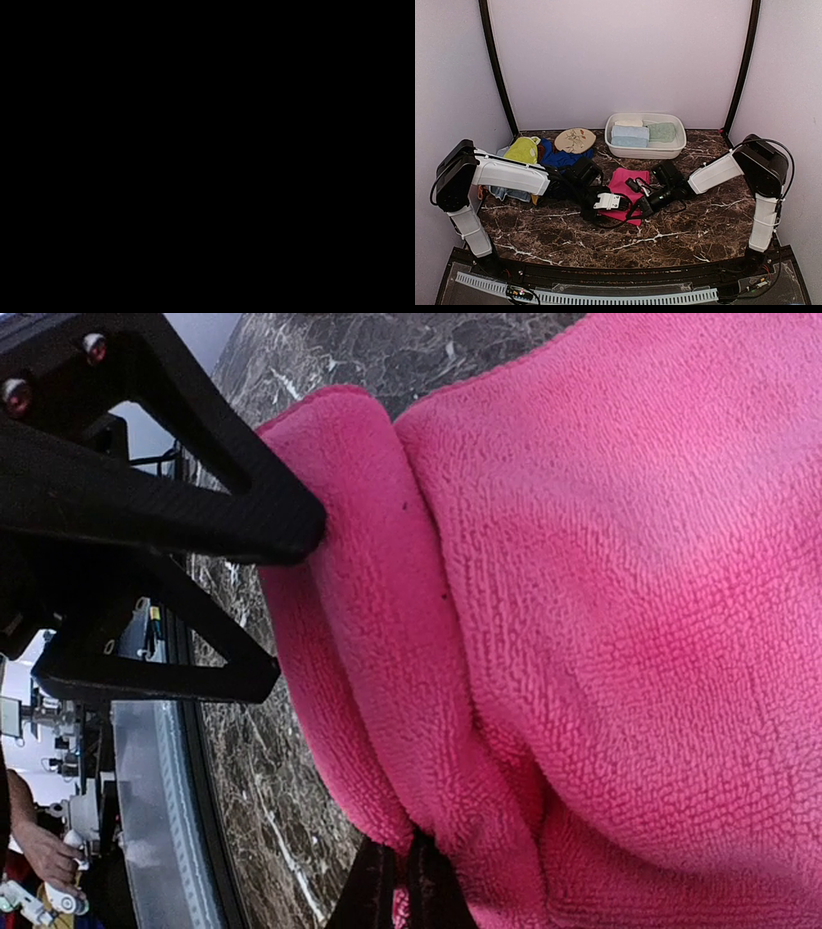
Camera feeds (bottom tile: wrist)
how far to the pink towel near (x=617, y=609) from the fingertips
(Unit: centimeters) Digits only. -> 7.0
